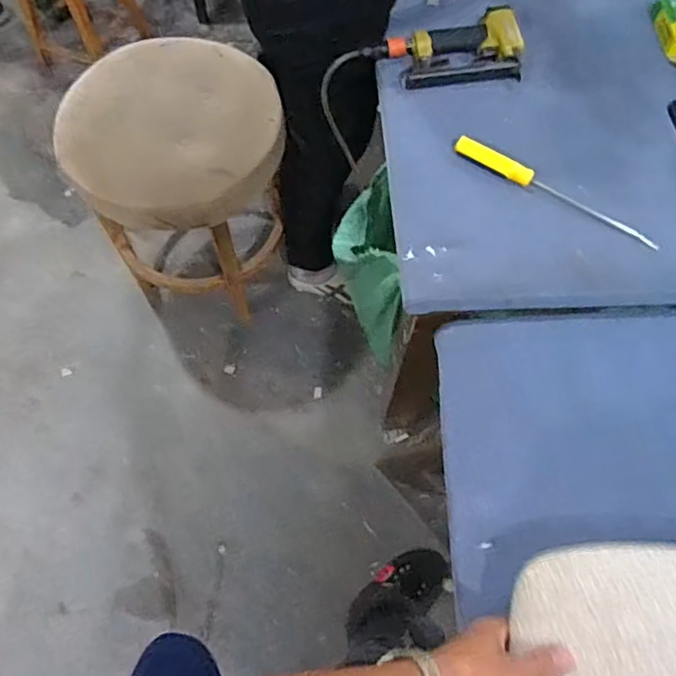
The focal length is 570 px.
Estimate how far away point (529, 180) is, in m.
0.776
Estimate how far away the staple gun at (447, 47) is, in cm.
90.9
